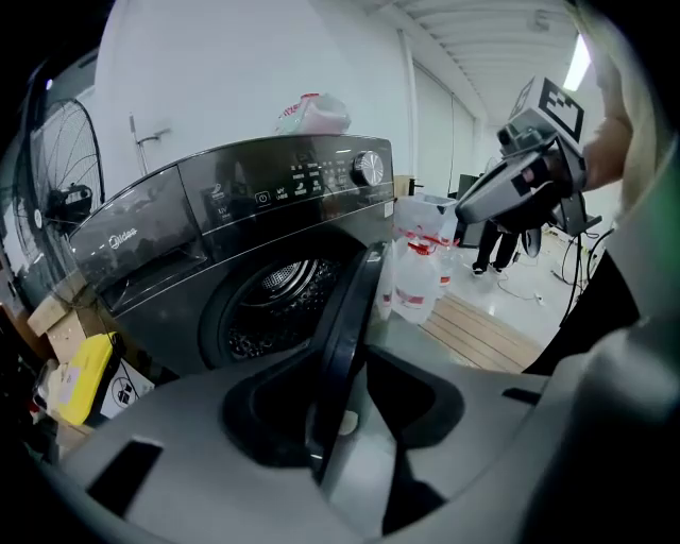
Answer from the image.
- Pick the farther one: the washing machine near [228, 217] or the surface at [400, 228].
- the surface at [400, 228]
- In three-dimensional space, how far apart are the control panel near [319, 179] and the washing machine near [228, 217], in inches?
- 5.5 in
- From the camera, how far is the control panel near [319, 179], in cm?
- 22.2 cm
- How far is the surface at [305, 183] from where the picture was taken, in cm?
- 21.2 cm
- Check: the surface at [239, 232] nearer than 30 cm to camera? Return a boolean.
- true
